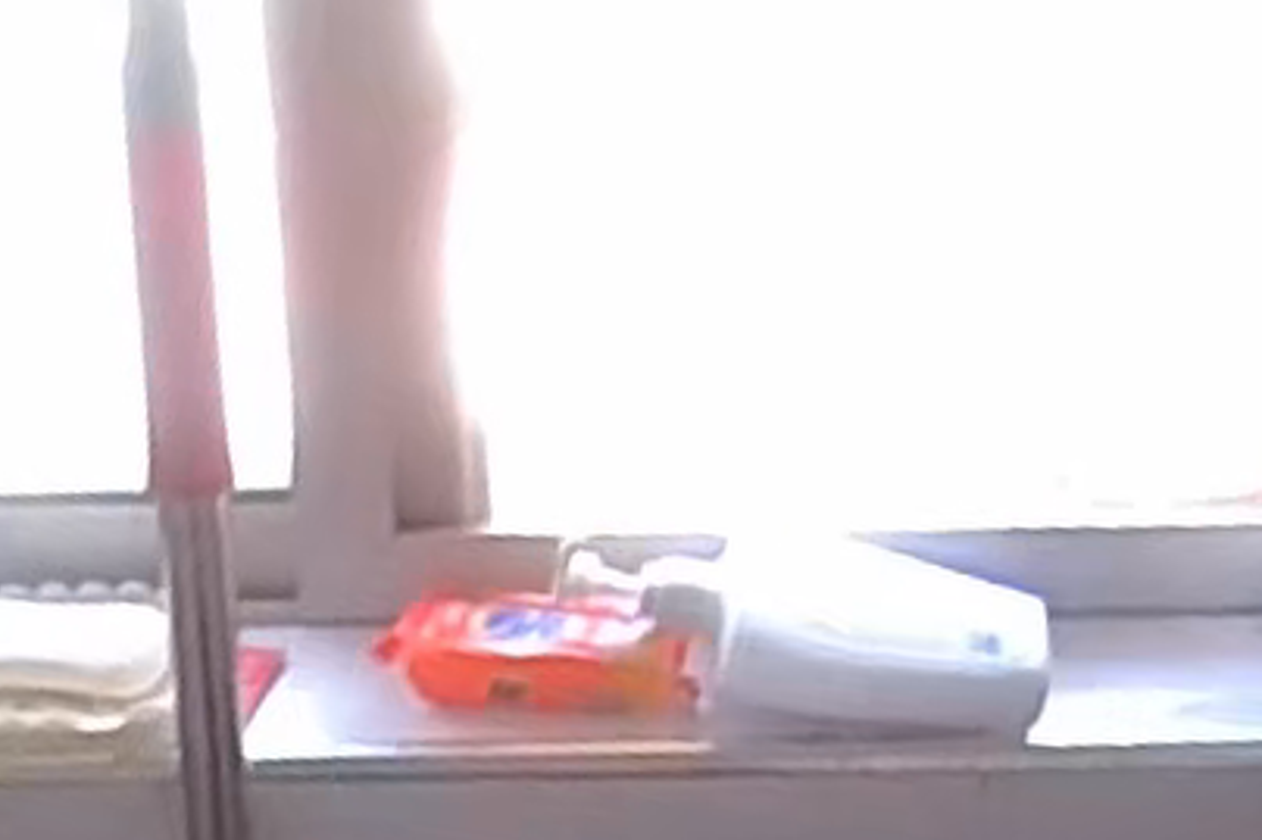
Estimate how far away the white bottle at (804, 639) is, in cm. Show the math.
Edges: (563, 579), (1039, 598)
Real size ~ 18.3 cm
Size in pixels = sqrt((1039 - 563)**2 + (598 - 579)**2) = 476 px
Focal length ~ 2100 px
Distance = focal length * real size / size in pixels = 2100 * 18.3 / 476 = 80.7 cm
